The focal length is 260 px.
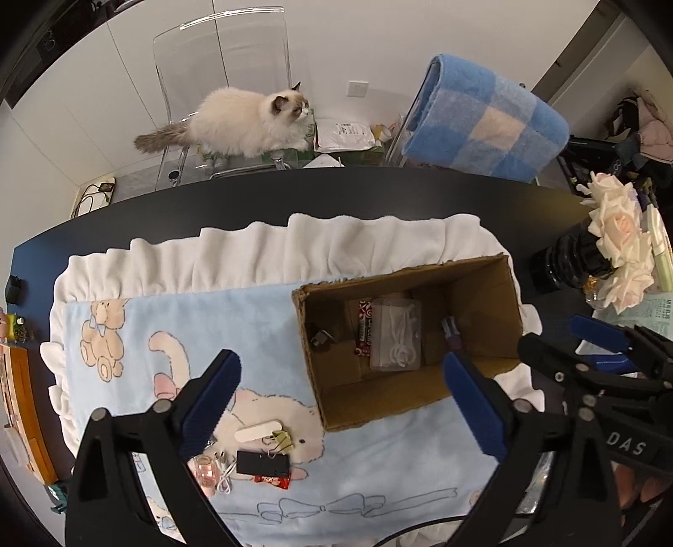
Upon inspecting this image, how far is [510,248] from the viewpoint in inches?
14.99

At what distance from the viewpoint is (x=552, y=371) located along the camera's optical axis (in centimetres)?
9.2

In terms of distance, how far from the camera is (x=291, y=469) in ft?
0.851

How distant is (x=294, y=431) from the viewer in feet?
0.899

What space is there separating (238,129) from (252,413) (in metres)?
0.712

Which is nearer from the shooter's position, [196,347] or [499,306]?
[499,306]

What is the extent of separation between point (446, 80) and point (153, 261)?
608 mm

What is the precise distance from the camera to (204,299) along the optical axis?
295 millimetres

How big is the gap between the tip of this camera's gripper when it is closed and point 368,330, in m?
0.177

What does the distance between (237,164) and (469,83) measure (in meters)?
1.198

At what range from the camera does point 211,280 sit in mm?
299

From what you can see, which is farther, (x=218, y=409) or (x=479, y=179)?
(x=479, y=179)

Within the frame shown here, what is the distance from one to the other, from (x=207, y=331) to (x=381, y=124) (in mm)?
1278

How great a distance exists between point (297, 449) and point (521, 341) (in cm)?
28.2

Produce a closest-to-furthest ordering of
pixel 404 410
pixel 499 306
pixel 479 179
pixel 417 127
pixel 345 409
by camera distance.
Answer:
pixel 404 410, pixel 345 409, pixel 499 306, pixel 479 179, pixel 417 127

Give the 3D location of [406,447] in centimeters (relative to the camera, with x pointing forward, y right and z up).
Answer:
(28.1, 8.6, -22.5)

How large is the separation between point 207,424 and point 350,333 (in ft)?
0.772

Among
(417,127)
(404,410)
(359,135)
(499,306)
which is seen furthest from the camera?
(359,135)

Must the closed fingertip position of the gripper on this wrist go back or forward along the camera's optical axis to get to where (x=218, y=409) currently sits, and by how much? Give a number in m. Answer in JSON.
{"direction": "back", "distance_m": 0.043}

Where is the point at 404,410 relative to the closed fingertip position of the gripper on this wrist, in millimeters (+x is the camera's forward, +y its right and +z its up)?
(41, 47, -64)

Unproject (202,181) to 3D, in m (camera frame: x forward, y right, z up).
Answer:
(0.344, -0.220, 0.152)

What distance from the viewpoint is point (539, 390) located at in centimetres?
28.9

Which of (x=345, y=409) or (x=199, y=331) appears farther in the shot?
(x=199, y=331)

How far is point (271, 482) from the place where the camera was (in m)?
0.247

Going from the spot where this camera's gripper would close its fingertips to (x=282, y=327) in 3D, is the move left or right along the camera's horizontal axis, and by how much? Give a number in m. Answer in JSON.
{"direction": "left", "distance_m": 0.071}

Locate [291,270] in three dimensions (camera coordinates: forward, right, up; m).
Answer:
(0.310, -0.061, 0.009)

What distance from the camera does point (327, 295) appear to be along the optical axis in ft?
0.750
